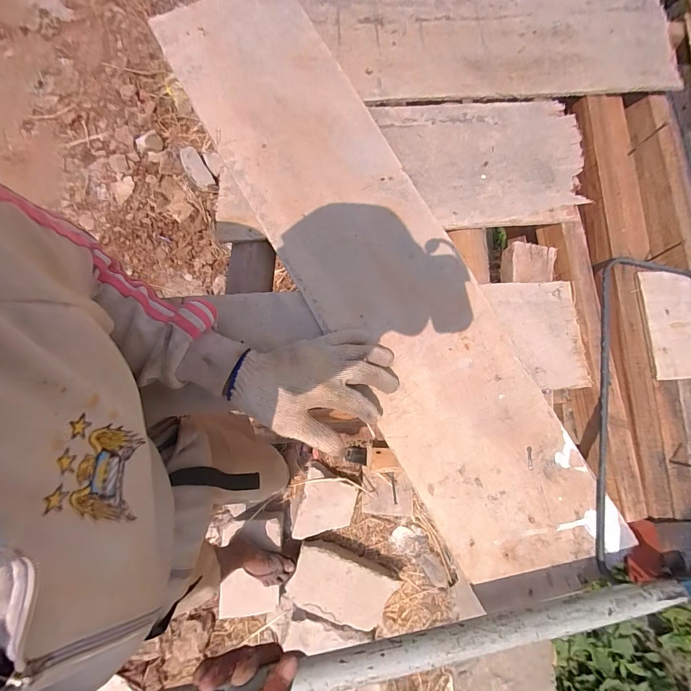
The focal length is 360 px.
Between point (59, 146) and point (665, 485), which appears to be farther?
point (59, 146)

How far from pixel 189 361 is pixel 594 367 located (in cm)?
49.4

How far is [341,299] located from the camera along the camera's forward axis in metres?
0.453

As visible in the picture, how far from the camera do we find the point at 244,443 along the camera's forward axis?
0.731m

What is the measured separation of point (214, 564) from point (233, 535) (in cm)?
39.8

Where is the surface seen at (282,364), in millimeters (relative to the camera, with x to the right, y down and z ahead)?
(-68, 21, 387)

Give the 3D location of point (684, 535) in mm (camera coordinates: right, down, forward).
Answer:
(410, 230, 422)

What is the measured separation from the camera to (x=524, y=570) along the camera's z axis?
40.1 cm

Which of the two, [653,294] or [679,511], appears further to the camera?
[653,294]

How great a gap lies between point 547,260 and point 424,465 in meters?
0.342

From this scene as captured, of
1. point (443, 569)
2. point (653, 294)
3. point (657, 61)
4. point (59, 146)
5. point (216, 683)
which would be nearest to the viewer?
point (216, 683)

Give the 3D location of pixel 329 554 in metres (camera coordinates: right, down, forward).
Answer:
(-0.058, 0.746, 1.268)

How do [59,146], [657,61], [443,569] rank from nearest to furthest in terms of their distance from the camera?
[657,61] → [443,569] → [59,146]

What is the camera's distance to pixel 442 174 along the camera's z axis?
0.506 metres

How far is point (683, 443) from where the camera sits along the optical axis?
0.449m

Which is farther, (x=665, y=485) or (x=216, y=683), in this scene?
(x=665, y=485)

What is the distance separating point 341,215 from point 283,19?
0.329m

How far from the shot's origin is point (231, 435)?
70.4 centimetres

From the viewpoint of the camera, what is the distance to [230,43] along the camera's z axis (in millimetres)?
532

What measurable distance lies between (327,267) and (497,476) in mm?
330

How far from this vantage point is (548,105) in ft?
1.751

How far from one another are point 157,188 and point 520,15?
152.7 centimetres

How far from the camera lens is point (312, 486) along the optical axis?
1.318 meters
